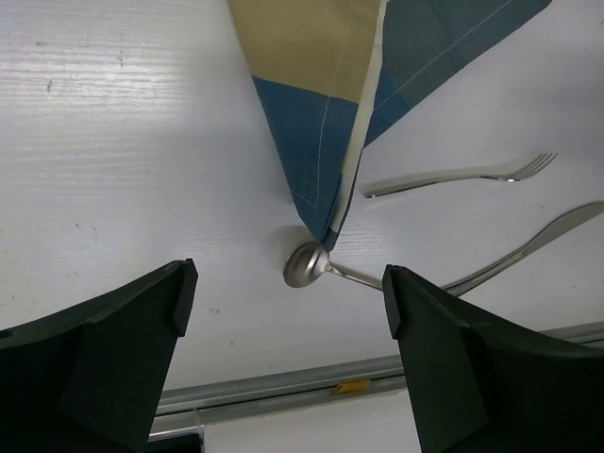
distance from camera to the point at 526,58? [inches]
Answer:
12.7
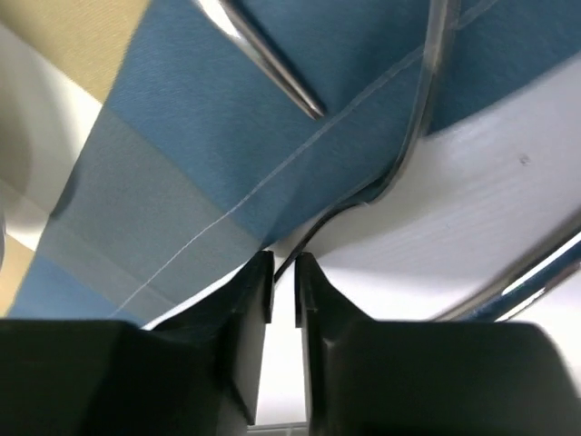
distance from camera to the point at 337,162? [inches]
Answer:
4.3
